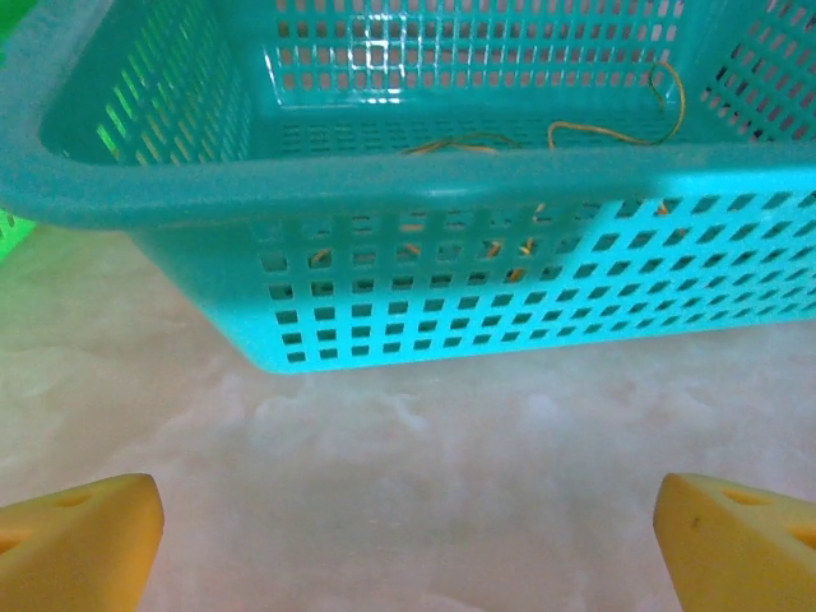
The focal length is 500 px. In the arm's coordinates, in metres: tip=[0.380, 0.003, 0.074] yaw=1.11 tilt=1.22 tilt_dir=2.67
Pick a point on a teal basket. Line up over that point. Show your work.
Teal basket: at (233, 133)
Where the gripper would land: (399, 596)
Offset right in the image ≈ -0.081 m
Offset up in the image ≈ 0.184 m
Image right, in the arm's axes = (cos(yaw), sin(yaw)) = (cos(1.11), sin(1.11)) = (0.445, 0.896)
Image up, in the arm's axes = (-sin(yaw), cos(yaw)) = (-0.896, 0.445)
Move = offset right · image right + offset up · image up = -0.081 · (0.445, 0.896) + 0.184 · (-0.896, 0.445) = (-0.201, 0.009) m
New position = tip + move = (0.380, 0.003) + (-0.201, 0.009) = (0.179, 0.012) m
Distance to move = √((-0.201)² + 0.009²) = 0.201 m
Lined up before the move (within 0.02 m)? 0.201 ≥ 0.02, so no
